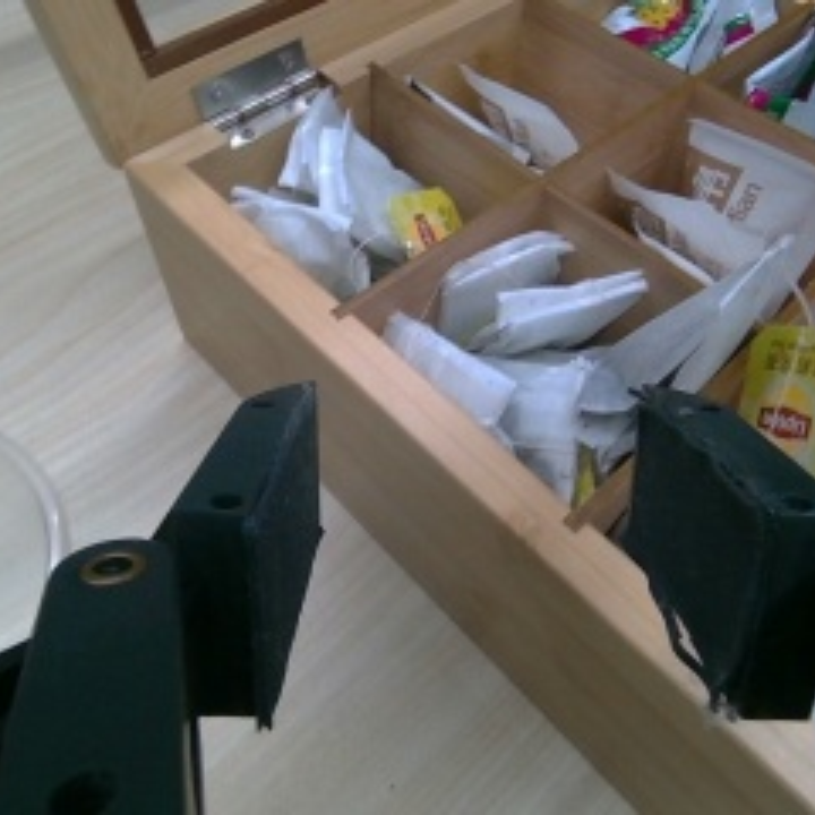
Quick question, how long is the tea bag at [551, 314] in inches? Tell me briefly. I'd say 1.5 inches.
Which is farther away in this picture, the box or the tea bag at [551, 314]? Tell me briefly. The tea bag.
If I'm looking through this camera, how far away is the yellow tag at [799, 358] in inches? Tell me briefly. 5.8 inches.
